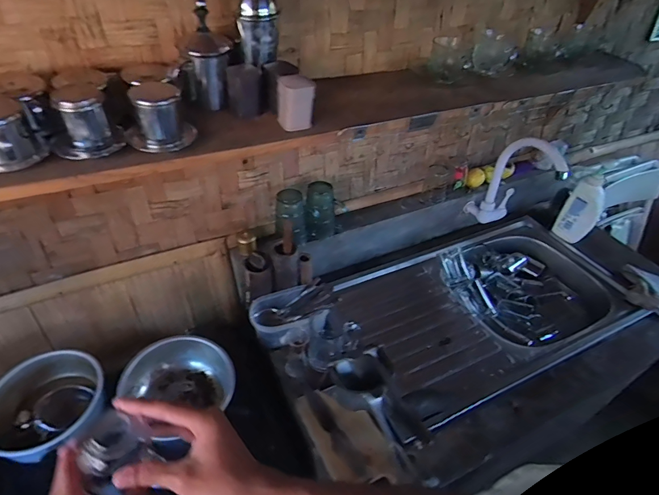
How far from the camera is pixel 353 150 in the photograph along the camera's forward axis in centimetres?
97.0

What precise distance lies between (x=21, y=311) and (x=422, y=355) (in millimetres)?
824

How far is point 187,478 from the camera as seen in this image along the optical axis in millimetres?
349

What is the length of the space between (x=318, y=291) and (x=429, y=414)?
0.32 metres

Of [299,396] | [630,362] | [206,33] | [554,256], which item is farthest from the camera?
[554,256]

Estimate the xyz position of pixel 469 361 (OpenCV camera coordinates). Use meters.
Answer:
(0.295, 0.242, 0.864)

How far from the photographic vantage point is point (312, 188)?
0.90 metres

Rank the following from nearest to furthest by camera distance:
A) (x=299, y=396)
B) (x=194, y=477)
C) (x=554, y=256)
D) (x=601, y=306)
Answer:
(x=194, y=477) → (x=299, y=396) → (x=601, y=306) → (x=554, y=256)

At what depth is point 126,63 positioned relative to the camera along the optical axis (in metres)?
0.63

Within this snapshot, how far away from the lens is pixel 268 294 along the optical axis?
2.841 ft

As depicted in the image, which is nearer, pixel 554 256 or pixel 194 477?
pixel 194 477

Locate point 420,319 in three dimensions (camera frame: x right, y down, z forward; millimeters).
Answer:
(211, 170, 947)

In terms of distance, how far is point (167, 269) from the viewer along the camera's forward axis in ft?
2.77

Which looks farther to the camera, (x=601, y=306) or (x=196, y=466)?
(x=601, y=306)

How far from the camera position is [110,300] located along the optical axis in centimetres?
81.8

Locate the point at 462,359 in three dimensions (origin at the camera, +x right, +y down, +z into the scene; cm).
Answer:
(28.2, 24.0, 86.7)

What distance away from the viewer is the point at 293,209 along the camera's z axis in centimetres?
86.8

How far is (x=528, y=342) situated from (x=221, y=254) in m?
0.76

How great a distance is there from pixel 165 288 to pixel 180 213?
0.593 ft

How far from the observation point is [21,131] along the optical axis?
485 mm

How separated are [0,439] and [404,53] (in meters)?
1.08

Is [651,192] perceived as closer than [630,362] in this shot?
No

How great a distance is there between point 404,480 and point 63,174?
0.68 meters
